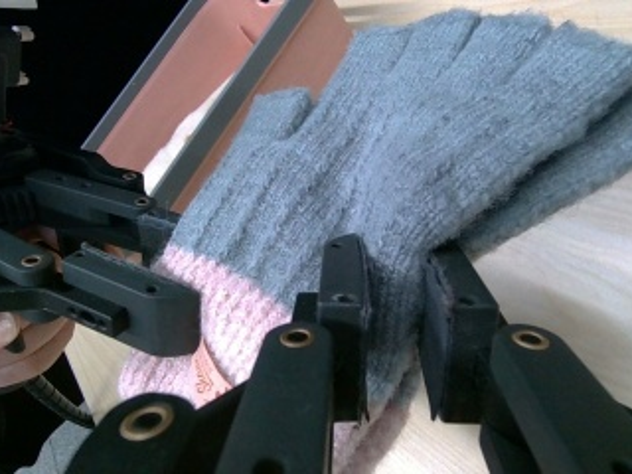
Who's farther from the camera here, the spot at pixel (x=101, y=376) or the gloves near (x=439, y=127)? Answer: the spot at pixel (x=101, y=376)
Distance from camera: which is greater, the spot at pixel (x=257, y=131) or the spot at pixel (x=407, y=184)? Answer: the spot at pixel (x=257, y=131)
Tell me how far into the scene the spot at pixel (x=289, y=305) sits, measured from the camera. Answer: about 0.106 m
